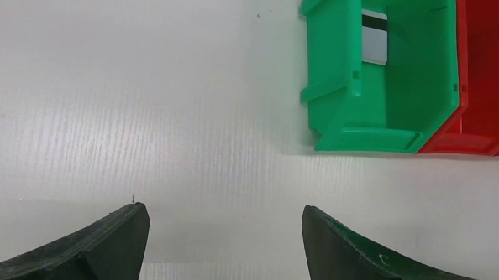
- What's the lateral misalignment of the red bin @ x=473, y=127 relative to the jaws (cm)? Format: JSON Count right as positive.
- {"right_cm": 29}
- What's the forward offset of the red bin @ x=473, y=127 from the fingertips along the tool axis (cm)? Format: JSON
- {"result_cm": 21}
